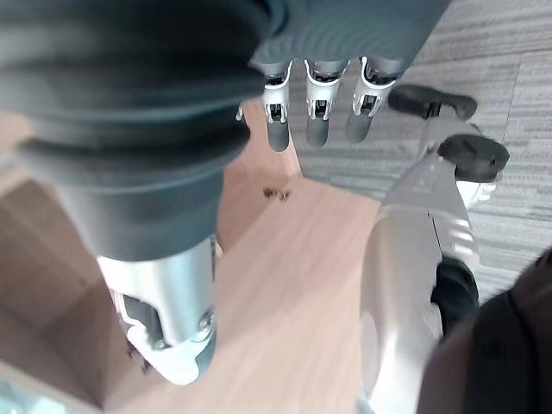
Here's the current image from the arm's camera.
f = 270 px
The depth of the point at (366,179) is 0.800 m.
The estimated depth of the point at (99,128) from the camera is 0.042 m.
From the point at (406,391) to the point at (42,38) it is 0.199 m.
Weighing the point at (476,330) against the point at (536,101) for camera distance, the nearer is the point at (476,330).
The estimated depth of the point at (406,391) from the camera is 0.153 m.
